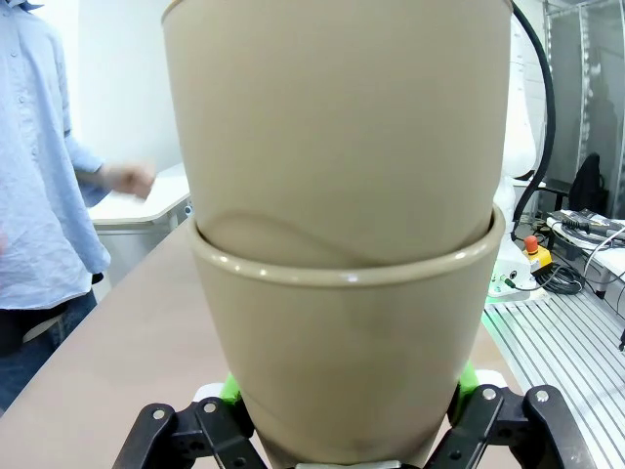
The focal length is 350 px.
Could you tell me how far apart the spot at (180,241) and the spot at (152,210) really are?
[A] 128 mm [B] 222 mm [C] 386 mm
[C] 386 mm

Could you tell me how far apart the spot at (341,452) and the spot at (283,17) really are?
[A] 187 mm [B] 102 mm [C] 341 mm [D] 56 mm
[B] 102 mm

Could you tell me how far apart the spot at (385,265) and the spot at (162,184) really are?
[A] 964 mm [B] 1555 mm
[B] 1555 mm

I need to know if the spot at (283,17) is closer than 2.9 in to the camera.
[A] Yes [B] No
[A] Yes

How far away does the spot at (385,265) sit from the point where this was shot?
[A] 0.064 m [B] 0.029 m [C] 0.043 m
[A] 0.064 m

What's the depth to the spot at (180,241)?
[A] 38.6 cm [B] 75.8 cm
[B] 75.8 cm

